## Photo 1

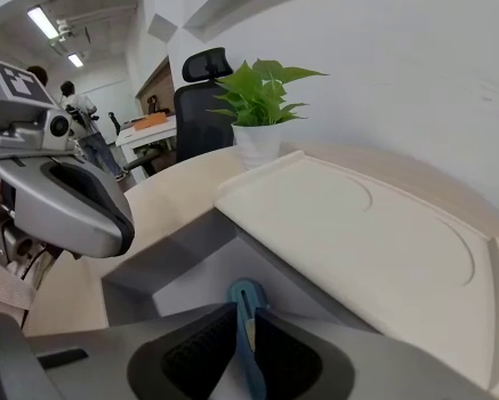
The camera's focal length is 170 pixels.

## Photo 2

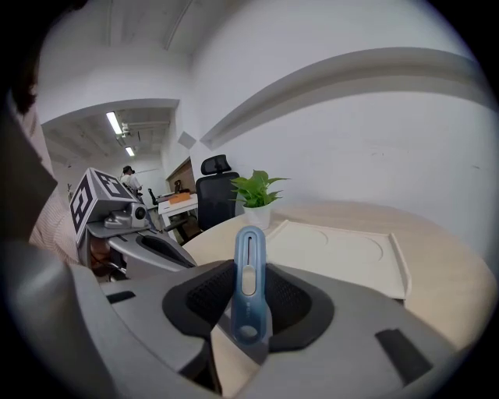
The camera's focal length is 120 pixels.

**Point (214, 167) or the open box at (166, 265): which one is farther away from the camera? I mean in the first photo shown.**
Point (214, 167) is farther.

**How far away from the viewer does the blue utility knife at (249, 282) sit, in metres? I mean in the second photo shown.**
I'd say 0.097 m.

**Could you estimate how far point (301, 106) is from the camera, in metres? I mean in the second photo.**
Approximately 0.594 m.

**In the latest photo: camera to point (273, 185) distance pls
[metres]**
Around 0.946 m.

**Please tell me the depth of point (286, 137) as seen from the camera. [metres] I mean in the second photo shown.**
0.742 m.

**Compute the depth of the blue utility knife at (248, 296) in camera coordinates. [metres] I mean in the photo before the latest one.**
Somewhere near 0.128 m.

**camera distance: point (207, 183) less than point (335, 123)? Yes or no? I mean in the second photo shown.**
No

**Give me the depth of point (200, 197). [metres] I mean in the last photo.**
Estimated at 1.208 m.

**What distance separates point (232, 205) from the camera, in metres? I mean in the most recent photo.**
About 1.078 m.

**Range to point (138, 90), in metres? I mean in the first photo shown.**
Roughly 3.439 m from the viewpoint.

